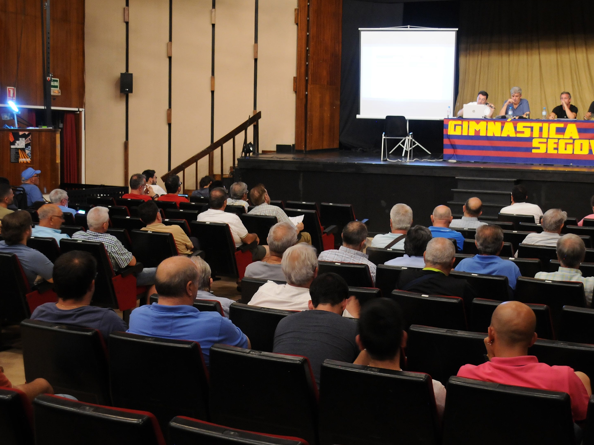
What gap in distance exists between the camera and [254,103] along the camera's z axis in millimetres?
11936

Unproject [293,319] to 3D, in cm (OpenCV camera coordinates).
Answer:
(-1, 38, 258)

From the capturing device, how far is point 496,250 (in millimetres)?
3908

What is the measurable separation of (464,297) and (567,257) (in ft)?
2.51

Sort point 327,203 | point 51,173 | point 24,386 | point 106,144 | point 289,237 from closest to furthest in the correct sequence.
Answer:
1. point 24,386
2. point 289,237
3. point 327,203
4. point 51,173
5. point 106,144

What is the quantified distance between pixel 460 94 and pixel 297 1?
4.15m

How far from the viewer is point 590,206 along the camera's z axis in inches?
315

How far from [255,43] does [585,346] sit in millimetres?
10310

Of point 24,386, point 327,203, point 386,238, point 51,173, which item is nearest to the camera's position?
point 24,386

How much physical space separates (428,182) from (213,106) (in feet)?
16.4

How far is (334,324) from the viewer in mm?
2501

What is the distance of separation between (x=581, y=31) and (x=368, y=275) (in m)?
10.9

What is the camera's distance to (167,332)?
262 cm

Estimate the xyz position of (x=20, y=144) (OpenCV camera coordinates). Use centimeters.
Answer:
(-411, -117, 991)

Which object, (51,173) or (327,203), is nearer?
(327,203)

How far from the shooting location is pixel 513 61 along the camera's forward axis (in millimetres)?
12972

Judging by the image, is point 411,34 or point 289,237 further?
point 411,34

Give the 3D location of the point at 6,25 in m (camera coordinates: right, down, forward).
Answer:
(-4.75, -3.23, 10.83)

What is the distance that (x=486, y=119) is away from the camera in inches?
353

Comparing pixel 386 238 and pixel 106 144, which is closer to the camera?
pixel 386 238

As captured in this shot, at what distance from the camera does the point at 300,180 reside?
943cm

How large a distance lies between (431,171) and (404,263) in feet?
15.9

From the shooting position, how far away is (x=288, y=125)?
11762 mm
